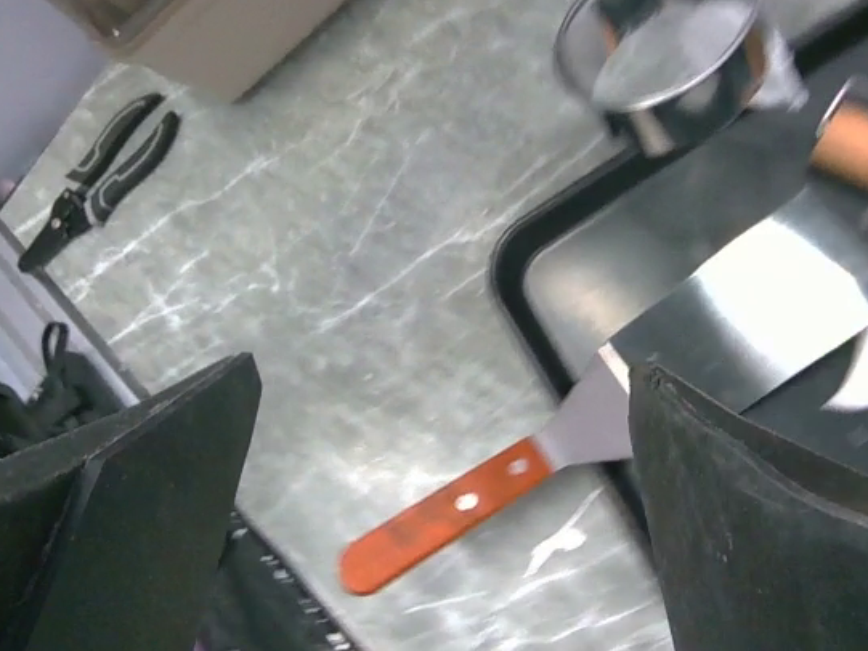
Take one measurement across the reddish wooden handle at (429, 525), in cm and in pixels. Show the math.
Physical size ≈ 11.4 cm
Edges: (342, 580), (542, 455)
Size in the image = √((542 - 342)² + (580 - 455)²) = 236 px
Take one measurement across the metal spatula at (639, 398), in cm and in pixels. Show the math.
Physical size ≈ 30.7 cm
Edges: (368, 594), (859, 241)
Size in the image = √((859 - 368)² + (594 - 241)²) = 605 px
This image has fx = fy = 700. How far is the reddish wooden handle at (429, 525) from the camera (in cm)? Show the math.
Distance = focal length · physical size / size in the image = 700 · 11.4 / 236 = 33.8 cm
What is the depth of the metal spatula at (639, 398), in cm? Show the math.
Distance = focal length · physical size / size in the image = 700 · 30.7 / 605 = 35.5 cm
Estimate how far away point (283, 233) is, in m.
0.48
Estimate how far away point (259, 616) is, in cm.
43.2
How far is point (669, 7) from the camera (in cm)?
28.8
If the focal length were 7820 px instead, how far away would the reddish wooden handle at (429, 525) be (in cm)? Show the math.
Distance = focal length · physical size / size in the image = 7820 · 11.4 / 236 = 377.7 cm
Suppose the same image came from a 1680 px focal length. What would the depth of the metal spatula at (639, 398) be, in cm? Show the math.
Distance = focal length · physical size / size in the image = 1680 · 30.7 / 605 = 85.2 cm
